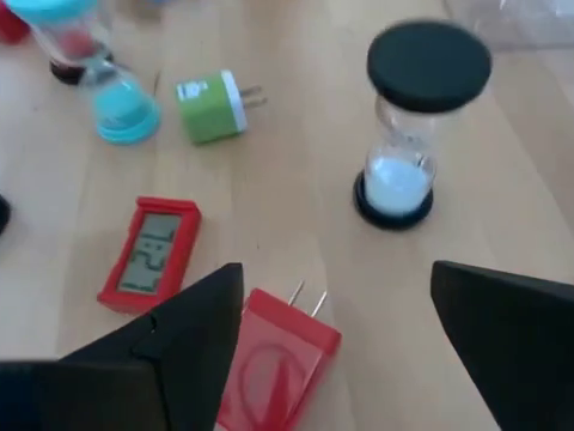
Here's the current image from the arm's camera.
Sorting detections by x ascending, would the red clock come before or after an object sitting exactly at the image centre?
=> before
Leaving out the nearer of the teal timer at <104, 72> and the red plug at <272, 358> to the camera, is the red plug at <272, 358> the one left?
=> no
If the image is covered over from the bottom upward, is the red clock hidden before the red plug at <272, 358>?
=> no
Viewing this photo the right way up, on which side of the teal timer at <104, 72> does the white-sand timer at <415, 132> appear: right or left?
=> right
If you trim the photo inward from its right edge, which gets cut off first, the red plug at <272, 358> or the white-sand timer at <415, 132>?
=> the white-sand timer
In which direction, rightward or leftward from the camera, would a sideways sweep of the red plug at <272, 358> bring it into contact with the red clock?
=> leftward
